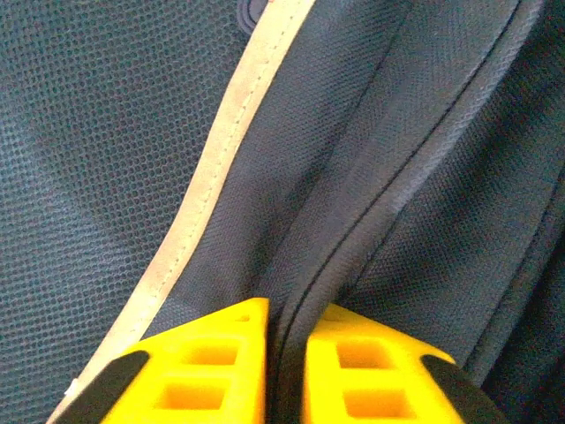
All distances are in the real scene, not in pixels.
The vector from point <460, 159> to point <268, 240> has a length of 2.4 inches.
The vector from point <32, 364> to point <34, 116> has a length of 2.9 inches.
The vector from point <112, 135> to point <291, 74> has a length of 2.2 inches.
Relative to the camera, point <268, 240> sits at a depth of 4.0 inches.
